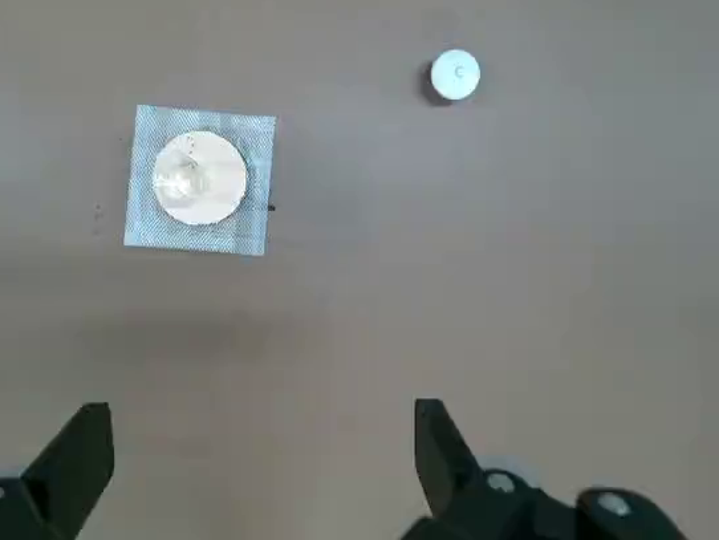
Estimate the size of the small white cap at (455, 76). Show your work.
Real size ~ 5.4 cm
Edges: (455, 49), (455, 100)
Size in the image = 100 - 49 = 51 px
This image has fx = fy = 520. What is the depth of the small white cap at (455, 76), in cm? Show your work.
Depth = focal length * real size / size in the image = 520 * 5.4 / 51 = 55.1 cm
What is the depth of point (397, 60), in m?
0.58
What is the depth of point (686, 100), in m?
0.58
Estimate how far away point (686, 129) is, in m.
0.59
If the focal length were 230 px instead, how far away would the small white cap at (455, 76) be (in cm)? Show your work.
Depth = focal length * real size / size in the image = 230 * 5.4 / 51 = 24.4 cm
